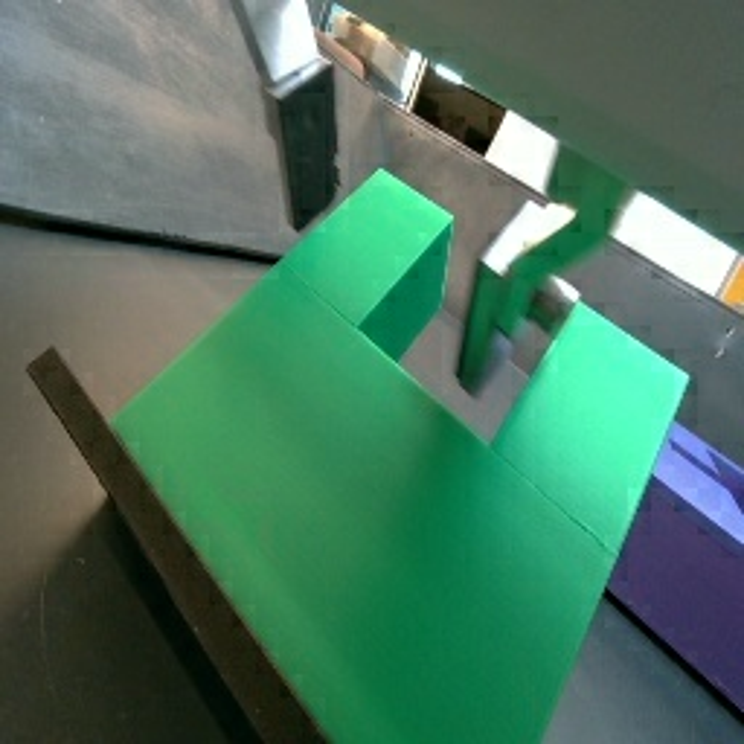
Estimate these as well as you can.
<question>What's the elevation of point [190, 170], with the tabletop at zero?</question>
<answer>Point [190, 170] is 3.4 cm above the tabletop.</answer>
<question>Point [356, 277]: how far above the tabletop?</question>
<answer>Relative to the tabletop, the height of point [356, 277] is 7.0 cm.</answer>
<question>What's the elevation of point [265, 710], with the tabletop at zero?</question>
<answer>Relative to the tabletop, the height of point [265, 710] is 3.1 cm.</answer>
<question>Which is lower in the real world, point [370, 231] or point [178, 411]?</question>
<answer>Of point [370, 231] and point [178, 411], point [178, 411] is lower.</answer>
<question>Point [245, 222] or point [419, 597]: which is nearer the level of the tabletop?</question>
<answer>Of point [245, 222] and point [419, 597], point [245, 222] is lower.</answer>
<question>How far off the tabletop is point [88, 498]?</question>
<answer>Point [88, 498] is 0.0 cm above the tabletop.</answer>
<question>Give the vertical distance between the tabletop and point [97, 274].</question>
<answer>Point [97, 274] is 0.0 cm above the tabletop.</answer>
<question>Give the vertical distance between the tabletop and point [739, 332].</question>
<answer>Relative to the tabletop, the height of point [739, 332] is 13.0 cm.</answer>
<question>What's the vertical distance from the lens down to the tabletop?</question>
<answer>The camera is 9.7 cm above the tabletop.</answer>
